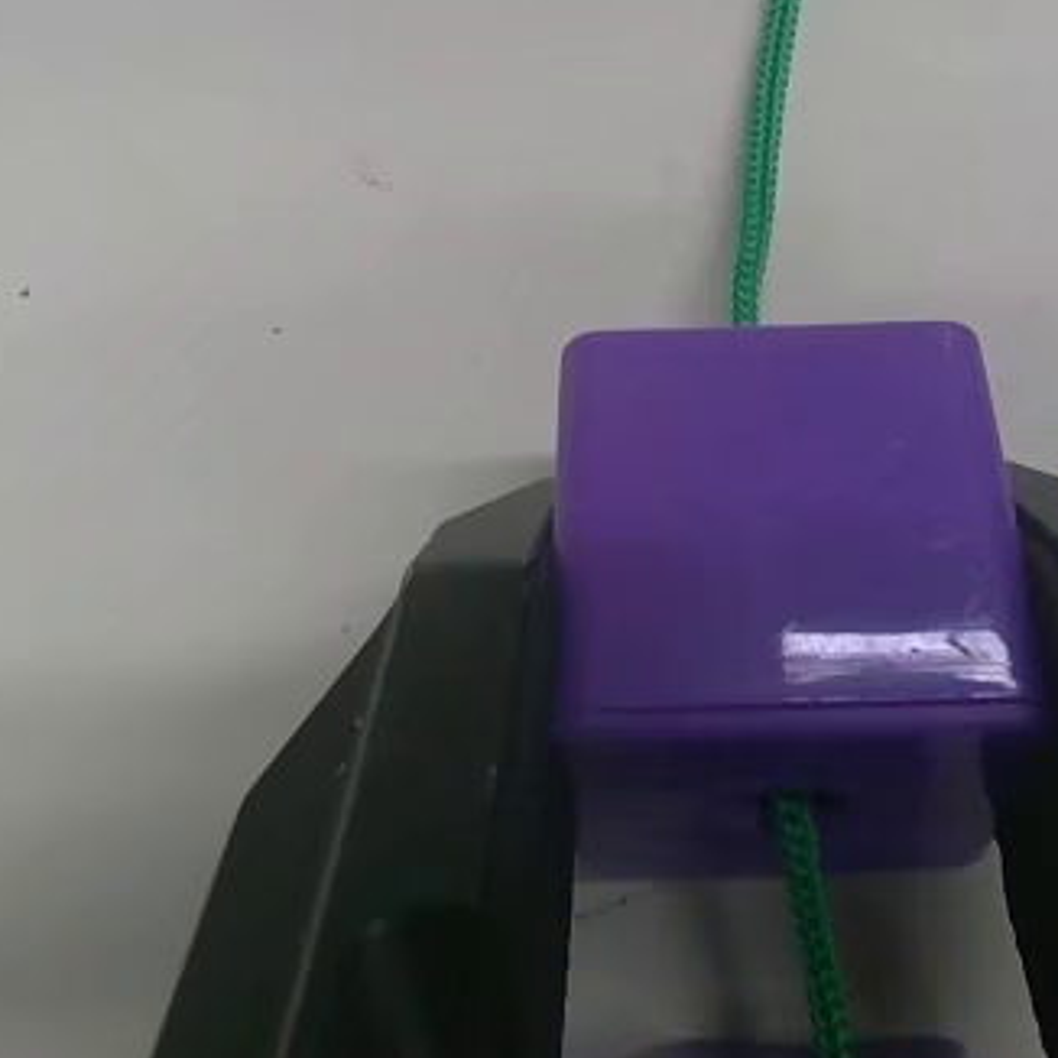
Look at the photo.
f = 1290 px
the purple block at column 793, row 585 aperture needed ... 1.1 in
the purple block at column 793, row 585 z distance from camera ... 3.0 in
